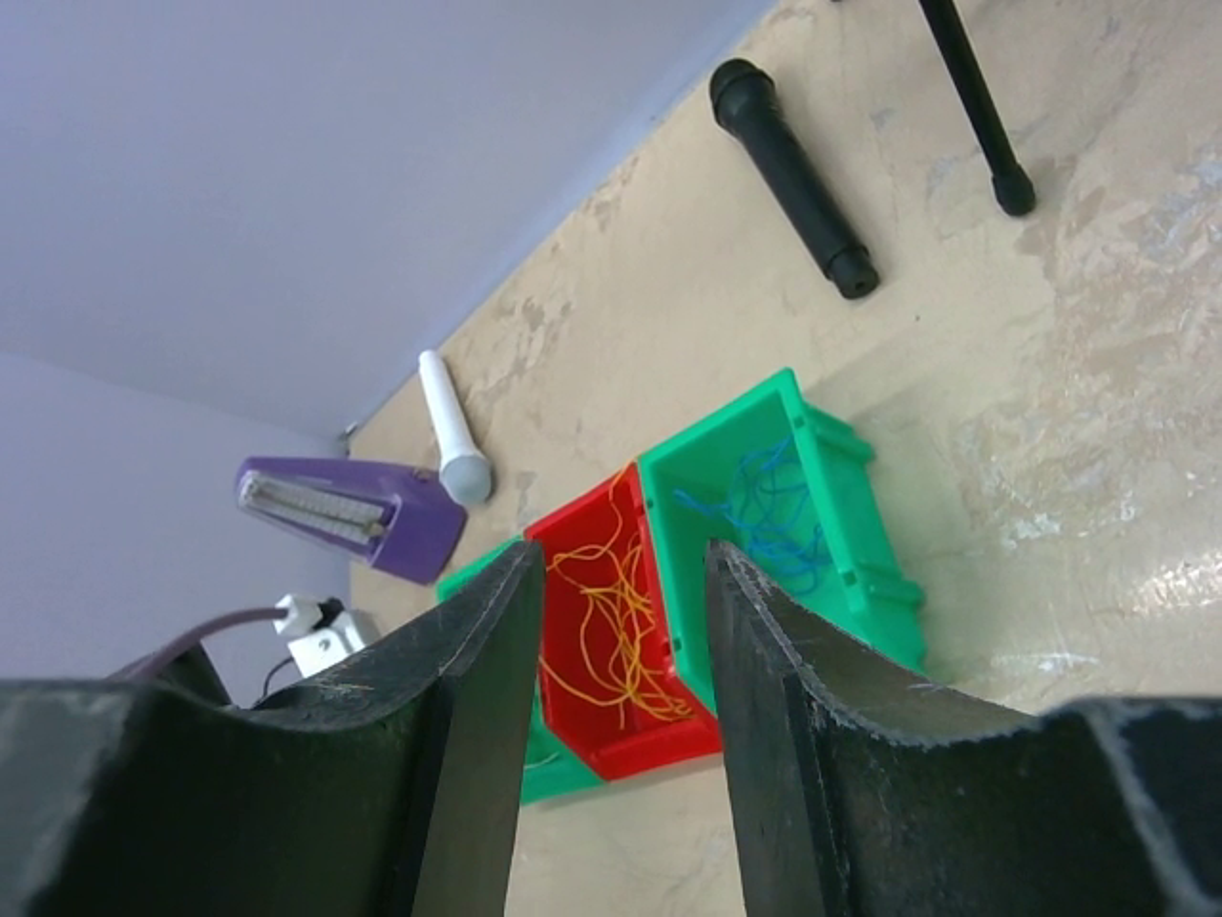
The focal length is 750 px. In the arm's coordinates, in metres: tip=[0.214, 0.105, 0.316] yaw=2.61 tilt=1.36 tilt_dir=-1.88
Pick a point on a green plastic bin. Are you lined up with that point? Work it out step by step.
Green plastic bin: pixel (863, 593)
Spot straight below the gripper: (1103, 681)
Gap right in the image: about -0.070 m
Gap up in the image: about 0.041 m
Image right, in the arm's axes = (cos(yaw), sin(yaw)) = (cos(2.61), sin(2.61)) = (-0.862, 0.507)
Image up, in the arm's axes = (-sin(yaw), cos(yaw)) = (-0.507, -0.862)
Move = gap right * image right + gap up * image up = -0.070 * (-0.862, 0.507) + 0.041 * (-0.507, -0.862) = (0.040, -0.071) m
New position = tip + move = (0.214, 0.105) + (0.040, -0.071) = (0.254, 0.034) m
Distance to move = sqrt(0.040^2 + (-0.071)^2) = 0.081 m
Lined up (within 0.02 m)? 0.081 >= 0.02, so no
